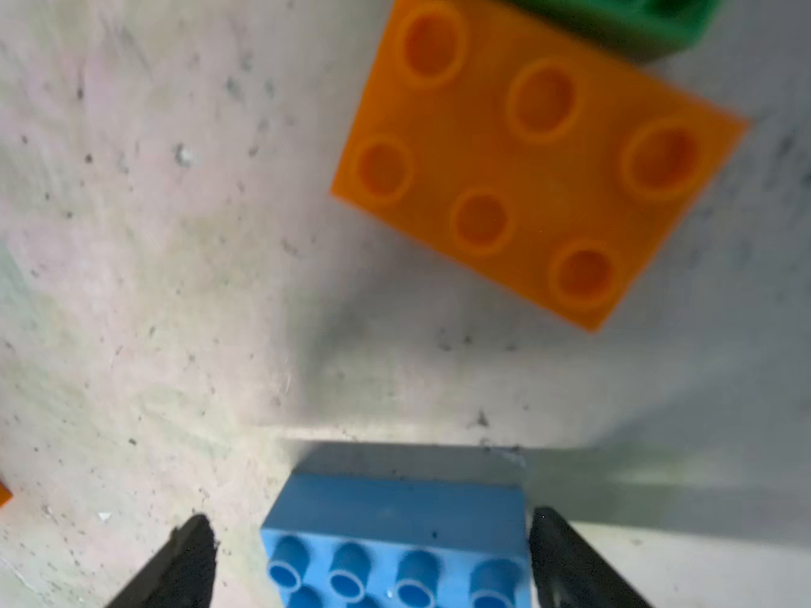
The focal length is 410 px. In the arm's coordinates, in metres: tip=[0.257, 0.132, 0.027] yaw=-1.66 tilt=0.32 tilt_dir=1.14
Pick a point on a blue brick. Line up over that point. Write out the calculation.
Blue brick: at (394, 560)
Going straight down, the gripper lands at: (366, 520)
Offset right in the image ~ 0.009 m
Offset up in the image ~ -0.005 m
Image right, in the arm's axes = (cos(yaw), sin(yaw)) = (cos(-1.66), sin(-1.66)) = (-0.089, -0.996)
Image up, in the arm's axes = (-sin(yaw), cos(yaw)) = (0.996, -0.089)
Move = offset right * image right + offset up * image up = 0.009 * (-0.089, -0.996) + (-0.005) * (0.996, -0.089) = (-0.006, -0.009) m
Goal = tip + move = (0.257, 0.132) + (-0.006, -0.009) = (0.251, 0.123) m
Length of the move = sqrt((-0.006)**2 + (-0.009)**2) = 0.011 m
Lined up already (within 0.02 m)? 0.011 < 0.02, so yes
